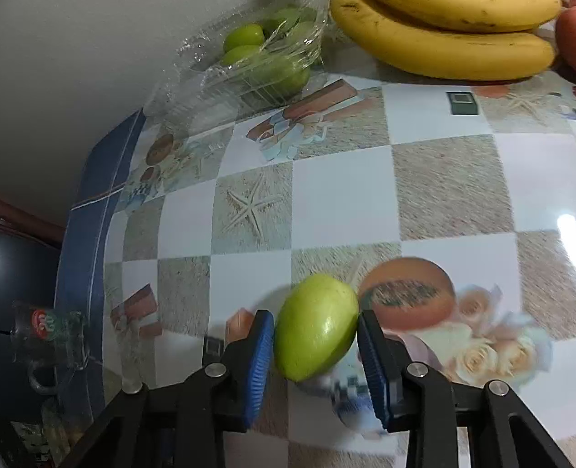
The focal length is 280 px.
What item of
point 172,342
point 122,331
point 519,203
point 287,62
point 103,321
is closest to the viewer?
point 519,203

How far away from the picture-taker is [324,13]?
0.514 feet

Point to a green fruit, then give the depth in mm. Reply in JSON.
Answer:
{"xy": [317, 327], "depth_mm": 113}

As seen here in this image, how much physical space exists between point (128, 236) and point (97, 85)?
0.30m

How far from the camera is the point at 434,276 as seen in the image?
13.1 centimetres

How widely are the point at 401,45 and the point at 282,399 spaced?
0.24 m

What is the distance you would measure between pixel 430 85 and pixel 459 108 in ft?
0.10

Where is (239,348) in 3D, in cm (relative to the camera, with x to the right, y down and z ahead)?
(-1.7, 3.8, 8.8)

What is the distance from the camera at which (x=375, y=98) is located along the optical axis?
0.586 ft

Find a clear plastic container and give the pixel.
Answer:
(241, 66)

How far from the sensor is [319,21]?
0.15m

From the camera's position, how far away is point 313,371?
11.1 centimetres

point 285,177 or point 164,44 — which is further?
point 164,44

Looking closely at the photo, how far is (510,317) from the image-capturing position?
10.4 cm

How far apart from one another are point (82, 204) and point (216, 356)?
0.42 m

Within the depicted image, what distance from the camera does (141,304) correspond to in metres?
0.24

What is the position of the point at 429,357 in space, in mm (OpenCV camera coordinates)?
(72, 64, 120)

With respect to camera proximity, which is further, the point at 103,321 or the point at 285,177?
the point at 103,321

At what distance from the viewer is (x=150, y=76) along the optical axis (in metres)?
0.33
